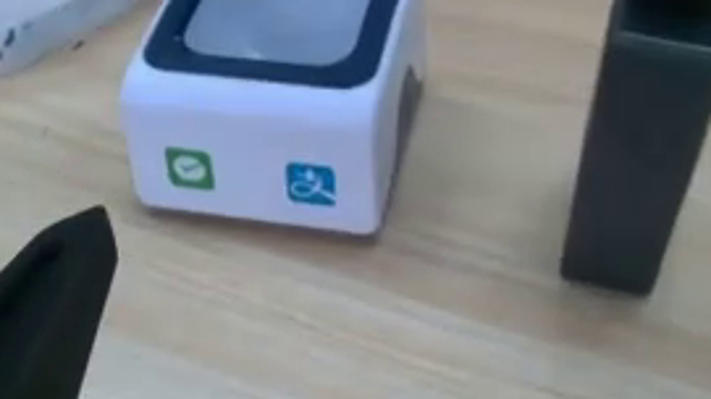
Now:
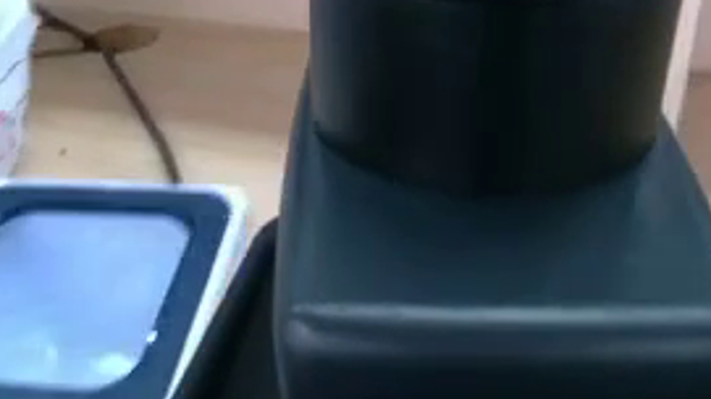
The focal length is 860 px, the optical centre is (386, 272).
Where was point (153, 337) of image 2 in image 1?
[361, 34]
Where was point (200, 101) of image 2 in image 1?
out of view
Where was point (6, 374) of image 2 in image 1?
[254, 53]
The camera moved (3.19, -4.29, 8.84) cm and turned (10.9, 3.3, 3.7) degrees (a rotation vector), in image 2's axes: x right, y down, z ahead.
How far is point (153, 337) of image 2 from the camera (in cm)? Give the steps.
In image 1: (361, 34)
Lens distortion: small
Corrected for the turn = (361, 34) rotated by (-10.9, -3.3, -3.7) degrees = (303, 206)
Shift in x = 303 − 153 = 150 px
Pixels from centre = 303 − 386 = -83 px
Depth = (focal length × move right − pixels from centre × move ahead) ÷ shift = (860 × 3.19 − (-83) × 8.84) ÷ 150 = (2743.4 − (-733.72)) ÷ 150 = 3477.12 ÷ 150 = 23.2 cm
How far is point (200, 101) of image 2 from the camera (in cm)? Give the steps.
In image 1: out of view, so can't triangulate
Depth by eye ≈ 48.8 cm
